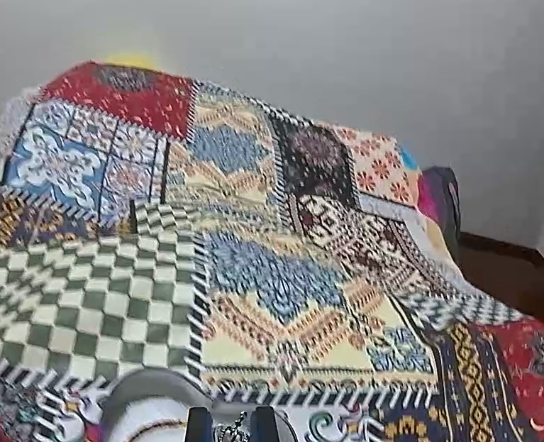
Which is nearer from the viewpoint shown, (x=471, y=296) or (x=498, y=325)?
(x=498, y=325)

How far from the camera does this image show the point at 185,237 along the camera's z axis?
13.59 inches

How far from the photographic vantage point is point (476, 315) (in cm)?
46.2

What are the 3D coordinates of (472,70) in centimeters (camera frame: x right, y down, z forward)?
(77.7, -61.9, 151.5)

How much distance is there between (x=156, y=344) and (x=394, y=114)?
150.7cm

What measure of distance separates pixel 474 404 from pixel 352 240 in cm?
35.7

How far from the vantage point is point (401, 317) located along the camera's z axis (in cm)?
34.1

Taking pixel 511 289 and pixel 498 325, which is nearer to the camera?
pixel 498 325

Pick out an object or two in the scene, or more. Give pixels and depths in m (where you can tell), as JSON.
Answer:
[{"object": "small silver crown-shaped ring", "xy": [232, 441]}, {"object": "patchwork bedspread", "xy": [269, 279], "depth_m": 0.314}, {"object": "round jewelry dish", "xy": [132, 414], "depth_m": 0.194}]

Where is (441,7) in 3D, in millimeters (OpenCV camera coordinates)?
(615, -803, 1371)

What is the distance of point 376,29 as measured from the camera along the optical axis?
1394 mm

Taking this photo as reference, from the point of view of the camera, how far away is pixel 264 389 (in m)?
0.25

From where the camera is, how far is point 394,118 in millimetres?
1588

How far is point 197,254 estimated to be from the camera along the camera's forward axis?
329mm

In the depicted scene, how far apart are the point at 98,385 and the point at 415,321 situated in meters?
0.25

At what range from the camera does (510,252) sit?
2048 millimetres

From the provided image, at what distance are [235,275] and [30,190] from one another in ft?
0.95
